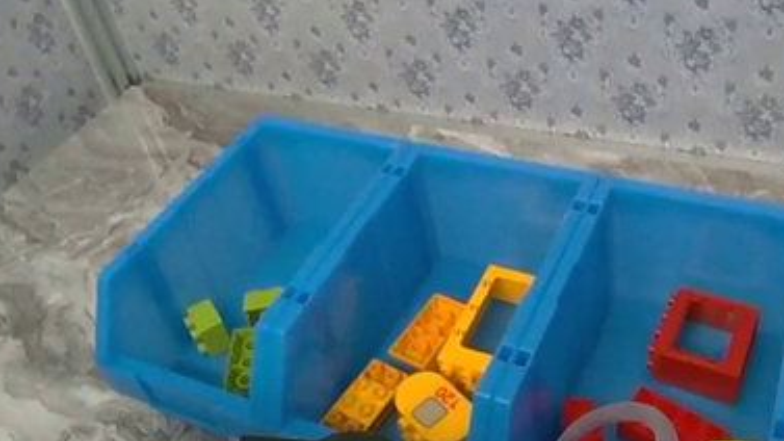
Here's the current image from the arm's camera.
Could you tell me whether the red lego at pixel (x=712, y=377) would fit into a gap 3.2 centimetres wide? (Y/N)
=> N
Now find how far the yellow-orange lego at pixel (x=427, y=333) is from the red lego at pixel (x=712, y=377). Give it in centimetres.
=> 20.2 centimetres
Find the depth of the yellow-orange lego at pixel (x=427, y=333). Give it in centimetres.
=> 60.2 centimetres
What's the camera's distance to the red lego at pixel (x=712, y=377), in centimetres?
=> 53.9 centimetres
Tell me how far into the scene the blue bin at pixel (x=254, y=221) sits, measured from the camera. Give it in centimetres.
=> 69.6 centimetres
